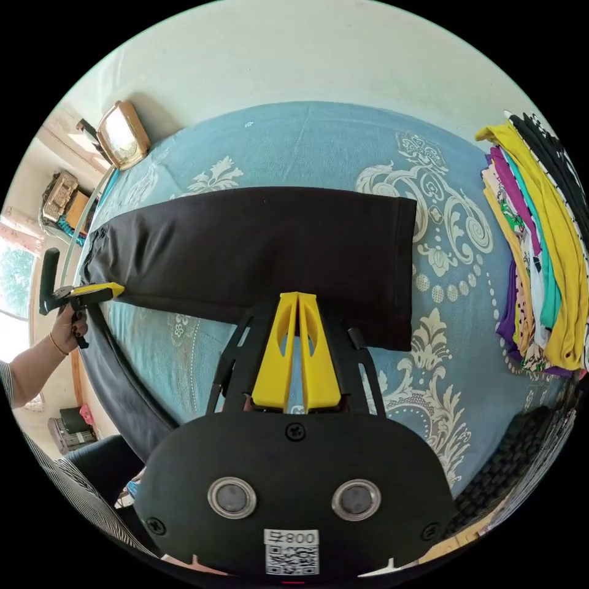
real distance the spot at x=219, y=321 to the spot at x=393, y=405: 27.7 centimetres
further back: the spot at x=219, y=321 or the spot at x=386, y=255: The spot at x=219, y=321
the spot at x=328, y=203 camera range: 22.9 centimetres
